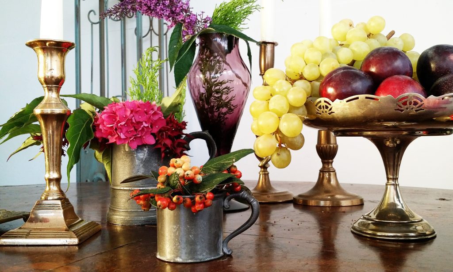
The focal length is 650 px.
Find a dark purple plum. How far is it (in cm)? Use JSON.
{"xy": [346, 83], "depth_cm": 67.9}
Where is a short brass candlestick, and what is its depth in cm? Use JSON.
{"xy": [263, 177], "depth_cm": 96.2}
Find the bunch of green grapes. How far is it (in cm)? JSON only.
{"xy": [343, 50], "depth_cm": 78.2}
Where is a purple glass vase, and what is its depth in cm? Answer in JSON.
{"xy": [219, 87], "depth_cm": 83.6}
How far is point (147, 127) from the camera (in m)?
0.749
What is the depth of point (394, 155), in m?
0.736
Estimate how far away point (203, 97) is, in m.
0.840
